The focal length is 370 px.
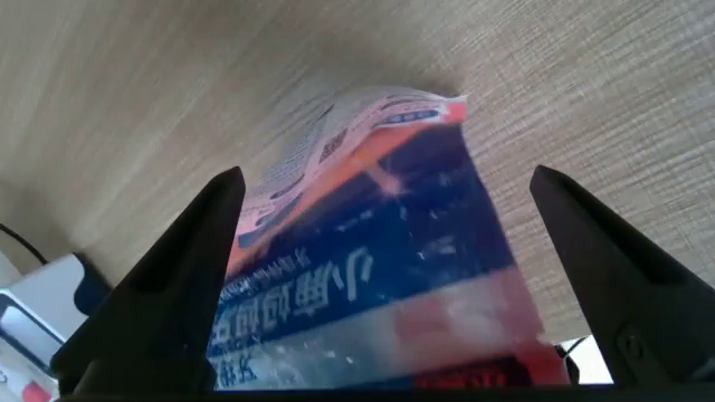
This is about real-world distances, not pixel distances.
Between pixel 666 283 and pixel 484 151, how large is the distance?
133 mm

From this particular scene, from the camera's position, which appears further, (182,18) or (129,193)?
(129,193)

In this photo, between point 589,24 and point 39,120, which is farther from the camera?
point 39,120

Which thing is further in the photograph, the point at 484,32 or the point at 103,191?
the point at 103,191

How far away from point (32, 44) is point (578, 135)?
0.41 metres

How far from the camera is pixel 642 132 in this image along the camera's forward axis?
173 mm

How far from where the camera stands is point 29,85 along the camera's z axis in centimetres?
32.0

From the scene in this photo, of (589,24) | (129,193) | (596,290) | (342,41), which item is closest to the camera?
(596,290)

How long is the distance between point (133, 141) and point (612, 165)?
1.073 ft

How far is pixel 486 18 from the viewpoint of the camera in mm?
177

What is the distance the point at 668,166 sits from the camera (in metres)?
0.17

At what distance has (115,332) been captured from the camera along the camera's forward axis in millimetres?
67

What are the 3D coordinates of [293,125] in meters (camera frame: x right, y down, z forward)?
(-0.041, -0.047, 0.233)

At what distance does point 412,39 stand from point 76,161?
31.9 centimetres

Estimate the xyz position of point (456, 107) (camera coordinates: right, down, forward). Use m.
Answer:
(0.052, -0.049, 0.193)

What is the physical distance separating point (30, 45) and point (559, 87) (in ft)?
1.31

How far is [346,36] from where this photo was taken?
0.20 meters

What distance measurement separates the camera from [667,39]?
0.524ft

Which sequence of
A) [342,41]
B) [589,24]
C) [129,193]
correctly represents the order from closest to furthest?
[589,24]
[342,41]
[129,193]

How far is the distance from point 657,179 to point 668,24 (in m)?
0.07

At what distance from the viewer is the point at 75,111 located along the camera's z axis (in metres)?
0.31

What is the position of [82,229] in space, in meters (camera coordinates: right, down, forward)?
(-0.274, 0.030, 0.361)

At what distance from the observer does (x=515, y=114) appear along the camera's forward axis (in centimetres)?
18.7
